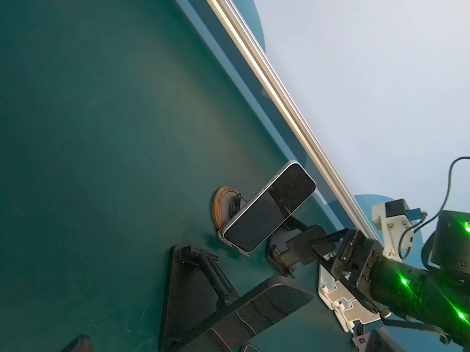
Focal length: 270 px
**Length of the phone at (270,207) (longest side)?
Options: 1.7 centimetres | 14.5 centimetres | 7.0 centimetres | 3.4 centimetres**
14.5 centimetres

